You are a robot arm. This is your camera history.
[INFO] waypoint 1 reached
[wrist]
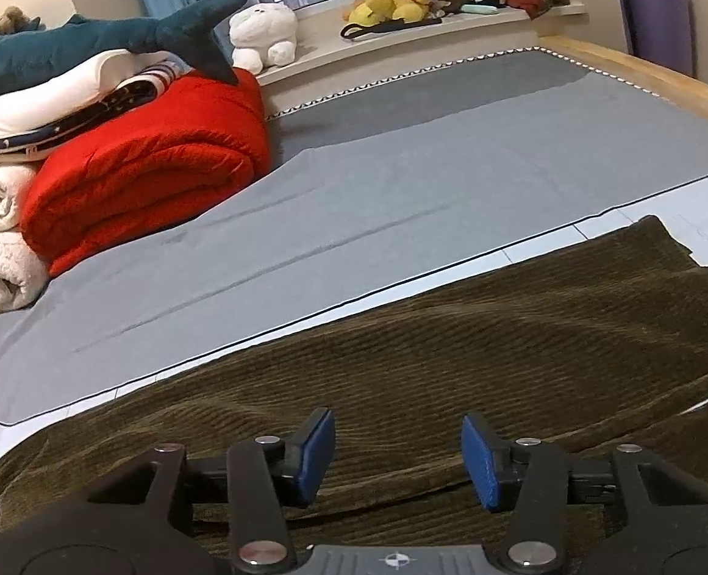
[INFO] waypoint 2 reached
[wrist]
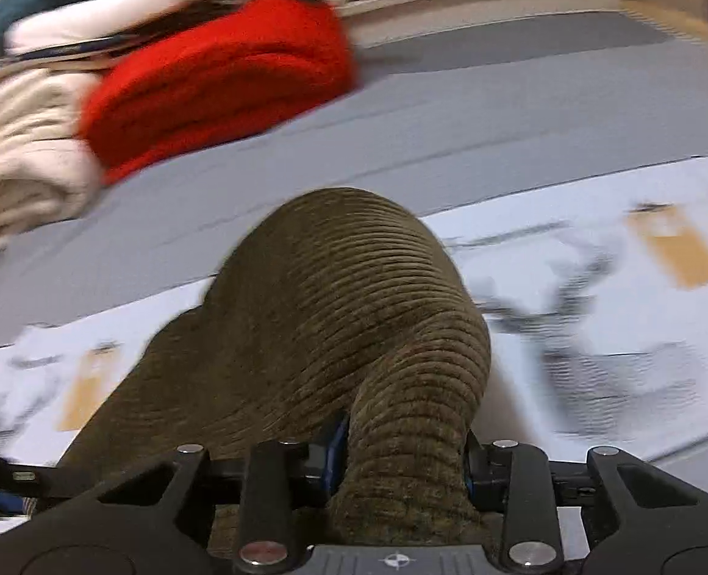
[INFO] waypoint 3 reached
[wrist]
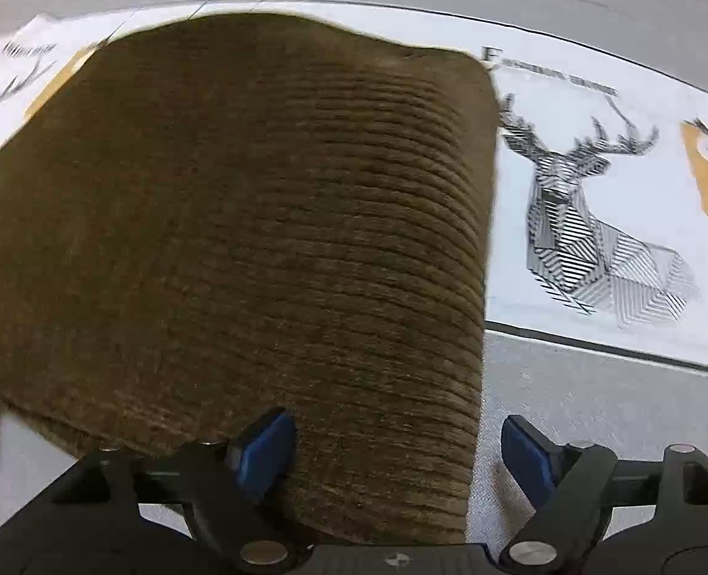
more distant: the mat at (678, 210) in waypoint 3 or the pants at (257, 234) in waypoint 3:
the mat
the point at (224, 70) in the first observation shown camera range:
98cm
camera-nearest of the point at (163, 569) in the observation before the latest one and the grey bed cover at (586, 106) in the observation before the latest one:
the point at (163, 569) in the observation before the latest one
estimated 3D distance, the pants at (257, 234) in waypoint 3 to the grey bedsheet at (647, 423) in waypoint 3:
21cm
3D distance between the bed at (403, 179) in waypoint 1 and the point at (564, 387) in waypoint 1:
49cm
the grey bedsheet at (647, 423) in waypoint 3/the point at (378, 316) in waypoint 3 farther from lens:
the grey bedsheet at (647, 423) in waypoint 3
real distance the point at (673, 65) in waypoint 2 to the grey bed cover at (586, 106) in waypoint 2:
34cm
